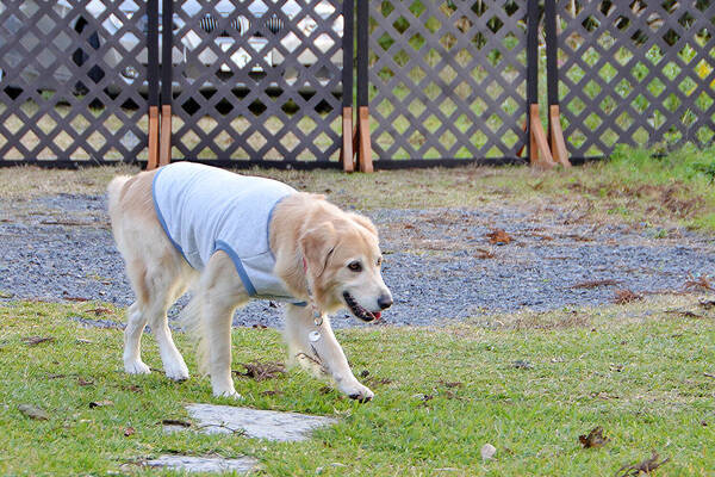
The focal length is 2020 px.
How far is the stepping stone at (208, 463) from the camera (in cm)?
582.0
